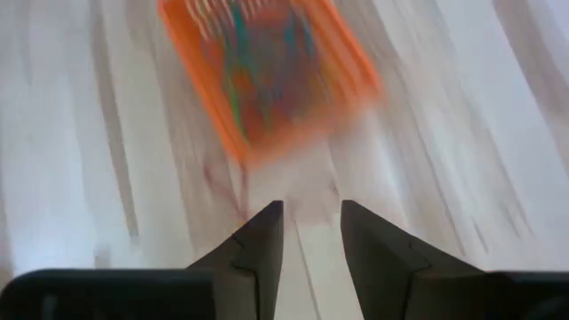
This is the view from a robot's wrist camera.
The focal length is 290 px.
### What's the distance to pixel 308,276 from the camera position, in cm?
23.0 centimetres

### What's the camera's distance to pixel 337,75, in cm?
24.4 centimetres

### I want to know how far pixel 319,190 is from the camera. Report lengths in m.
0.240 metres

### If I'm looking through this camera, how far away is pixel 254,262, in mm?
61 millimetres

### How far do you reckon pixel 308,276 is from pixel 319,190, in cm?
7.0 centimetres

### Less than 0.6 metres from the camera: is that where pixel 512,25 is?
Yes

